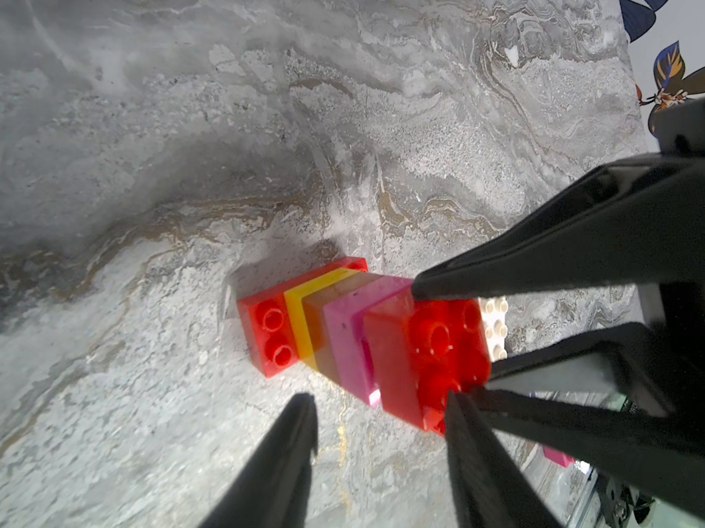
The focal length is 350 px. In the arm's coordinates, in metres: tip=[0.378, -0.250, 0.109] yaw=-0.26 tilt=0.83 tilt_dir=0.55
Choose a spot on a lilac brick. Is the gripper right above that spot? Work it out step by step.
Lilac brick: at (343, 313)
Spot straight below the gripper: (278, 352)
Gap right in the picture ~ 0.008 m
Gap up in the picture ~ 0.020 m
Picture right, in the arm's axes = (cos(yaw), sin(yaw)) = (cos(-0.26), sin(-0.26)) = (0.966, -0.257)
Picture up, in the arm's axes = (-sin(yaw), cos(yaw)) = (0.257, 0.966)
Move = gap right * picture right + gap up * picture up = 0.008 * (0.966, -0.257) + 0.020 * (0.257, 0.966) = (0.013, 0.017) m
New position = tip + move = (0.378, -0.250) + (0.013, 0.017) = (0.391, -0.233) m
Distance to move = sqrt(0.013**2 + 0.017**2) = 0.021 m
Lined up (within 0.02 m)? 0.021 >= 0.02, so no
